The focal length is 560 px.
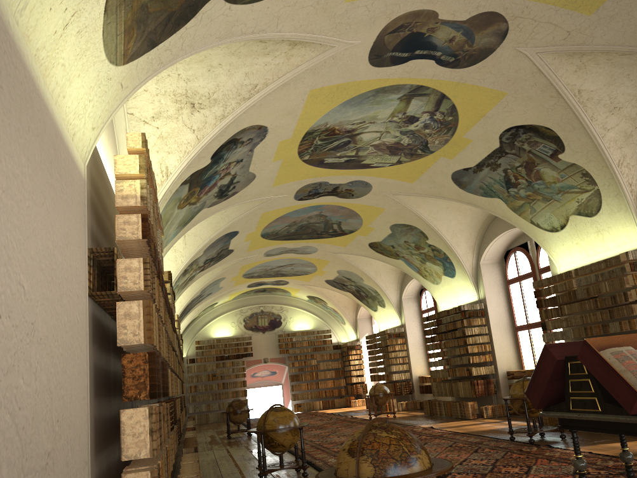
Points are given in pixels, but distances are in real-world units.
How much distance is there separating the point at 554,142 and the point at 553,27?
3.64 meters

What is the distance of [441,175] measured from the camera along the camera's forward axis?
15.9 meters

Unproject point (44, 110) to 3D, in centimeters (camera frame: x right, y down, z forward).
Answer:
(-199, -94, 413)

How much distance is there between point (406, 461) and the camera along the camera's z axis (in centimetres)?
484

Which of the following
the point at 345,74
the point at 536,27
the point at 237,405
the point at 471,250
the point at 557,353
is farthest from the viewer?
the point at 237,405

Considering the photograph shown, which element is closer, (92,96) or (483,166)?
(92,96)

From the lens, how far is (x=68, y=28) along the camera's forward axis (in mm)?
4329

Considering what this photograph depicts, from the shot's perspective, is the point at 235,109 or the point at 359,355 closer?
the point at 235,109

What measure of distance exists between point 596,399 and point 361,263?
20.4 meters

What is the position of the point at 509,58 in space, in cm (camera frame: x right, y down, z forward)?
(359, -340, 1068)

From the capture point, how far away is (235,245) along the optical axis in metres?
20.9

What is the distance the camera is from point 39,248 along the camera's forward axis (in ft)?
12.3

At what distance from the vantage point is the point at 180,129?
9.91 metres

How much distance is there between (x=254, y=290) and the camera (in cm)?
3411

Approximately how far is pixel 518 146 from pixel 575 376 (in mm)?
8462

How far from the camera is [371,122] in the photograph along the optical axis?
1315 cm

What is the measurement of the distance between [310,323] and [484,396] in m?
17.6

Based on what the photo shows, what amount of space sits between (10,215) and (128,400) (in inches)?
121

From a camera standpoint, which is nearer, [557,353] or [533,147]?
[557,353]

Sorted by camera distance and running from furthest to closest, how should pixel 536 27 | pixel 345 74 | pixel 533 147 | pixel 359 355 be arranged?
1. pixel 359 355
2. pixel 533 147
3. pixel 345 74
4. pixel 536 27

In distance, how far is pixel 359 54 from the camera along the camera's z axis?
397 inches

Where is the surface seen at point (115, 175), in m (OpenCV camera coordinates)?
(-2.26, -0.70, 6.30)

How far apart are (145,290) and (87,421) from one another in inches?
57.1
